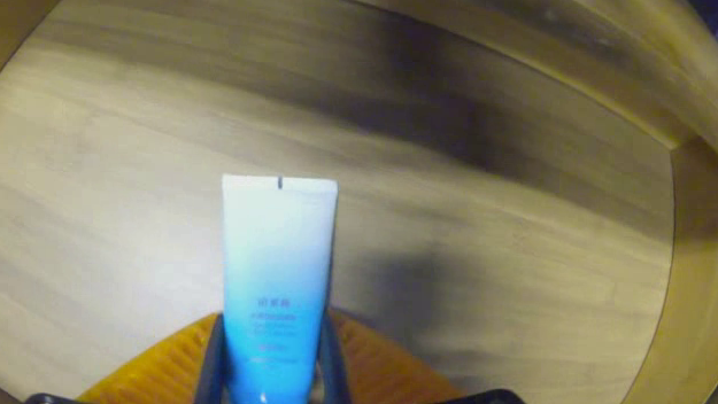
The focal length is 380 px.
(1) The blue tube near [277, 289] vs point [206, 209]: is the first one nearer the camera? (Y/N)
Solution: Y.
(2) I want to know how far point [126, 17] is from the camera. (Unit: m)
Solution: Approximately 0.159 metres.
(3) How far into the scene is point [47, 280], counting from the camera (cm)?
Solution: Approximately 12.8 centimetres.
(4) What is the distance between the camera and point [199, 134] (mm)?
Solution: Approximately 157 millimetres.
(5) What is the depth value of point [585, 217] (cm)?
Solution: Approximately 19.6 centimetres.
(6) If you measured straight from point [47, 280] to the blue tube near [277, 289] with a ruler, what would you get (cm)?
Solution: Approximately 11.6 centimetres.
